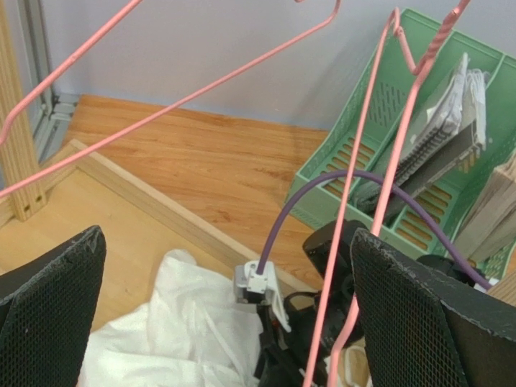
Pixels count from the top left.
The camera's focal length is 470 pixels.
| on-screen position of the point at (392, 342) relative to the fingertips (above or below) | below |
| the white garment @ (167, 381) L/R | left |
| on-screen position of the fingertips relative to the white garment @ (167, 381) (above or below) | above |
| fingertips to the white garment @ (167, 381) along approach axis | 8 cm |
